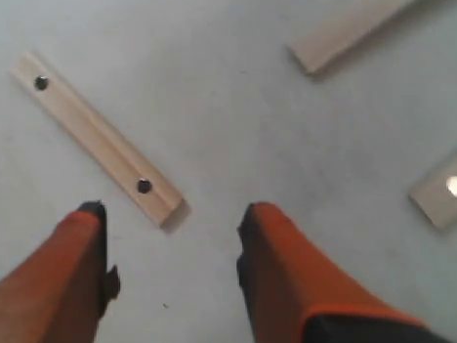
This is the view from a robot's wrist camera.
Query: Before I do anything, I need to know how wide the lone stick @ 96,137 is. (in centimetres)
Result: 1.8 centimetres
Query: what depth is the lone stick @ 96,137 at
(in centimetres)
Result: 24.2 centimetres
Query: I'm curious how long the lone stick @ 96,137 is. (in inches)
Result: 4.6 inches
